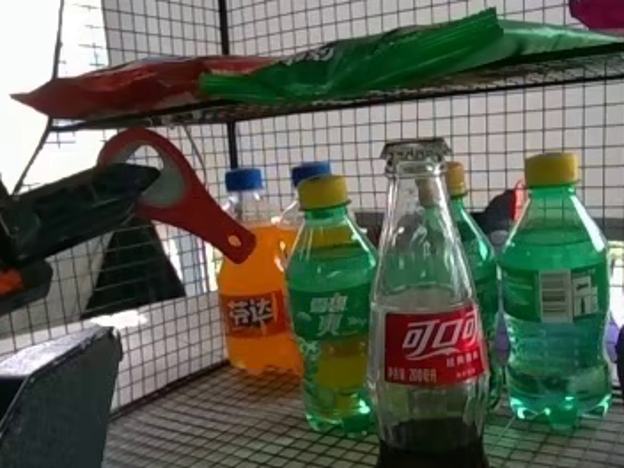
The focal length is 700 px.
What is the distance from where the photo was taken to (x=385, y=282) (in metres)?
0.311

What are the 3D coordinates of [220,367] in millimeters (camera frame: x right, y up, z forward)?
(-75, -109, 563)

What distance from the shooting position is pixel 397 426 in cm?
30.8

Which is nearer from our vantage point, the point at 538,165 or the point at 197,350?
the point at 538,165

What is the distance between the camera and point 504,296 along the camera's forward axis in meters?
0.403

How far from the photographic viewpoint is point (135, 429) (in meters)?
0.457

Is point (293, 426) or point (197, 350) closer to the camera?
point (293, 426)

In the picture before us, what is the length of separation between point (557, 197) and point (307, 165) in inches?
6.65

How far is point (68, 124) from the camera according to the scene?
16.68 inches

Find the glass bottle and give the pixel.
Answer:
[429, 357]

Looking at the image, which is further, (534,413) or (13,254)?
(534,413)

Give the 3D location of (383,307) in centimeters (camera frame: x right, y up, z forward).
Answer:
(3.2, -3.3, 30.9)

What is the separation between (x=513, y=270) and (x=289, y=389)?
19.3cm

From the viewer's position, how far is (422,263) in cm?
30.6

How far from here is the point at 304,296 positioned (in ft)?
1.339

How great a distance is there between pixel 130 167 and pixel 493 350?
229 mm

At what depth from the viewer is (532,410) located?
0.402m

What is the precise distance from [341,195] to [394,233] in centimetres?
10.4
